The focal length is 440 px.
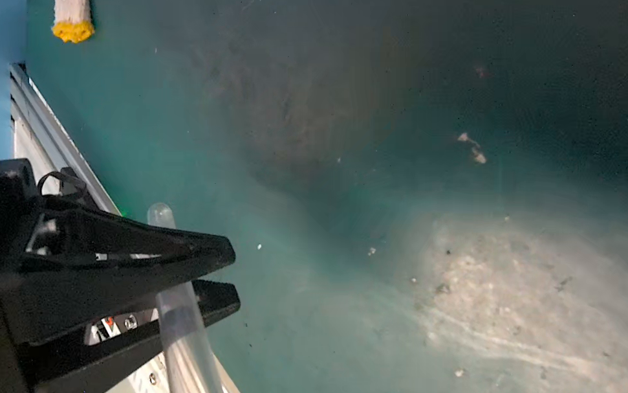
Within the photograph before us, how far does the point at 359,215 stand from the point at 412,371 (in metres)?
0.066

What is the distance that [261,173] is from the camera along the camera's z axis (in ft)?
0.791

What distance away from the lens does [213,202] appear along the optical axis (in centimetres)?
27.3

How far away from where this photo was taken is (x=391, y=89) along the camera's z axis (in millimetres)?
188

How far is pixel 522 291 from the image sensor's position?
164mm

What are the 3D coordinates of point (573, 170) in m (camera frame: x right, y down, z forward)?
(0.076, -0.006, 0.153)

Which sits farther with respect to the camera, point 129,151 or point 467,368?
point 129,151

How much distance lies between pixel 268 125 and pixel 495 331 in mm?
137

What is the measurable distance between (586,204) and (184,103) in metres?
0.221

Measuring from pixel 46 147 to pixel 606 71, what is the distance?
507mm

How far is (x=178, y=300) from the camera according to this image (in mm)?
138

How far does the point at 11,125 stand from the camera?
1.781ft

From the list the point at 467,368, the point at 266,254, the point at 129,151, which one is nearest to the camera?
the point at 467,368

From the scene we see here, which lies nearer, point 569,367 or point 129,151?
point 569,367

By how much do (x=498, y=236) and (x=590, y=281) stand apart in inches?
1.10

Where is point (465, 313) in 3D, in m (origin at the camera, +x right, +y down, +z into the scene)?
(0.055, 0.042, 0.177)

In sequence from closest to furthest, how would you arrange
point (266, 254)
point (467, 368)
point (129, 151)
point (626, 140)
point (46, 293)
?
point (46, 293), point (626, 140), point (467, 368), point (266, 254), point (129, 151)

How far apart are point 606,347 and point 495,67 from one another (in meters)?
0.089

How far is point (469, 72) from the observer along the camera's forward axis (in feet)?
0.556

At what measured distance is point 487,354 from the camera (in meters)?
0.173

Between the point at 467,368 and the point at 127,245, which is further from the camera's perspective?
the point at 467,368

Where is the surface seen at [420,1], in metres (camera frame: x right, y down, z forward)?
(0.036, -0.065, 0.178)

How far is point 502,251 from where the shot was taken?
0.547 ft
